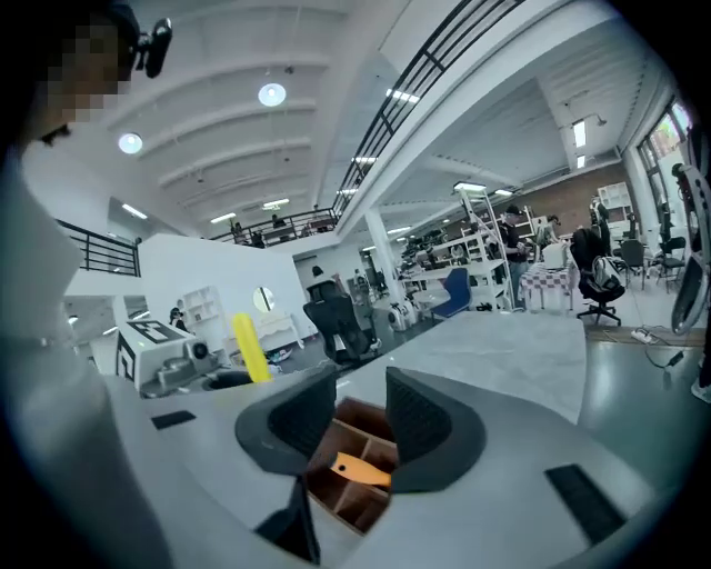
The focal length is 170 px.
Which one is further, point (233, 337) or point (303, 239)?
point (303, 239)

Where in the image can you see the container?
[346, 422]

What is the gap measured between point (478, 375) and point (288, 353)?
3.451 metres

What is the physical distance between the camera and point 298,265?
5574mm

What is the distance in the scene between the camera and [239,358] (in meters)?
3.036

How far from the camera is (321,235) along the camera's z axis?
5.373 m

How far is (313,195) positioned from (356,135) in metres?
3.062

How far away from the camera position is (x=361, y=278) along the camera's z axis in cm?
609.2

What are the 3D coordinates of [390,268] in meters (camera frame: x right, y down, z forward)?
(0.701, -0.391, 3.634)

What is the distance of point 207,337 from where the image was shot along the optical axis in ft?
9.503

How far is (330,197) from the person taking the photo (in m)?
7.167

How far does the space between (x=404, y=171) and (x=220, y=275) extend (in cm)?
417.3

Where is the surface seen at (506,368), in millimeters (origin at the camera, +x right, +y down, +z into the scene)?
(441, 246, 376)

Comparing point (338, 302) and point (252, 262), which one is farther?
point (252, 262)

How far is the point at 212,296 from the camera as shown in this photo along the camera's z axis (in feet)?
9.836

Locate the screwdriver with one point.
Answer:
(248,347)

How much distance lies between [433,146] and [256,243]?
5571 millimetres

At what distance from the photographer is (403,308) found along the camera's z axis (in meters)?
2.848

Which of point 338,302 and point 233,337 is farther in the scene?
point 233,337
